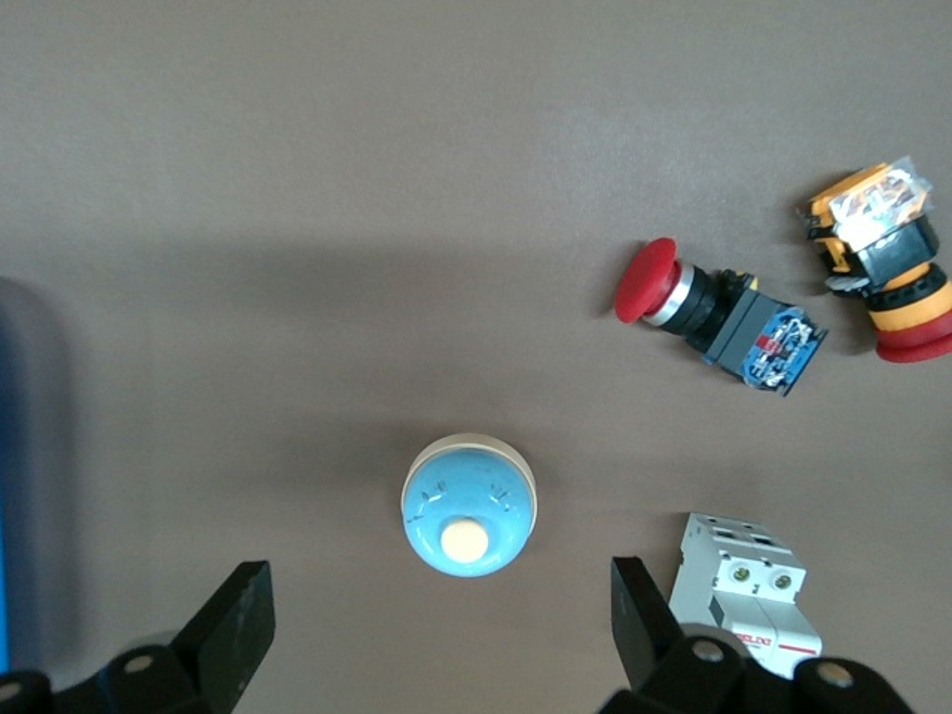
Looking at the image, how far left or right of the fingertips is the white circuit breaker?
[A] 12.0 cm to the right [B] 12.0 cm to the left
A
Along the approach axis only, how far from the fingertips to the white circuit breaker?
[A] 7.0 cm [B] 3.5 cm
A
